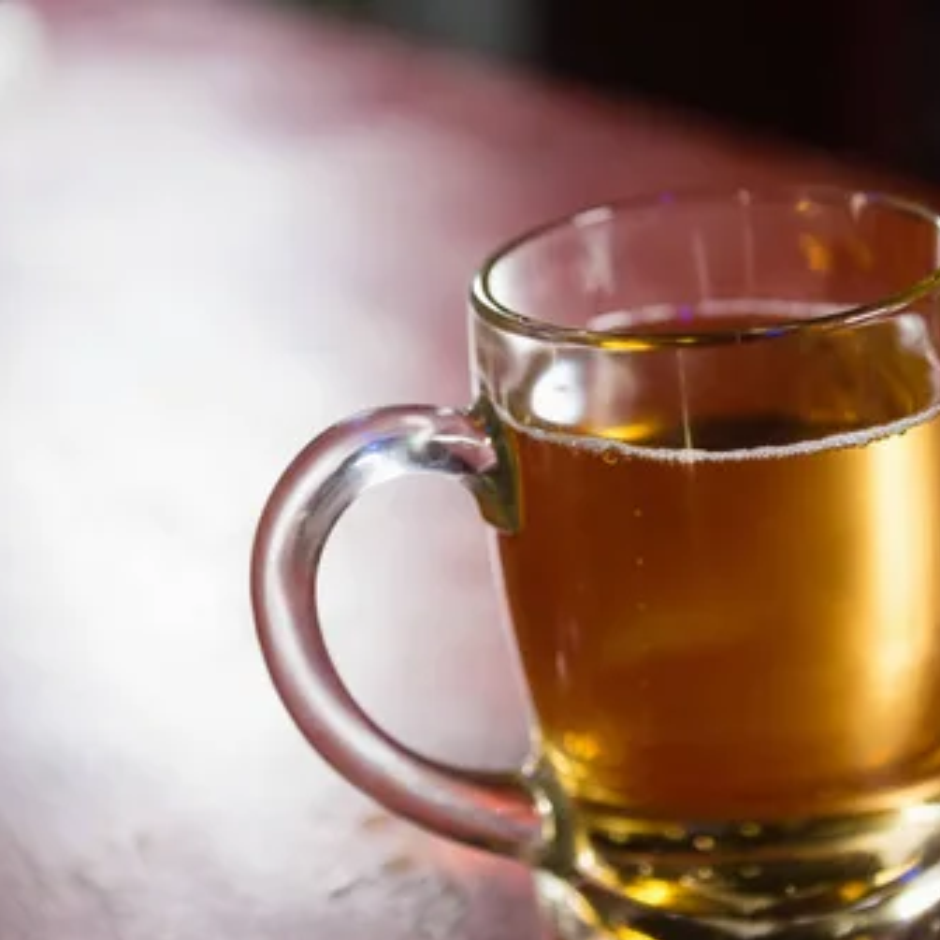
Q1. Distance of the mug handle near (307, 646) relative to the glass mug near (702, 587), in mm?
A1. approximately 69 millimeters

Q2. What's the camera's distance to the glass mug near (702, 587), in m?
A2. approximately 0.527 meters

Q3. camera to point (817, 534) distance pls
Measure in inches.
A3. approximately 20.7 inches

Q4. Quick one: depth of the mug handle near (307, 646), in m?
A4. approximately 0.549 meters

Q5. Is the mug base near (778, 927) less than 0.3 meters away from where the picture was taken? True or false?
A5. false

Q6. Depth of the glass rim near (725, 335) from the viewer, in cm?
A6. approximately 51.1 centimeters

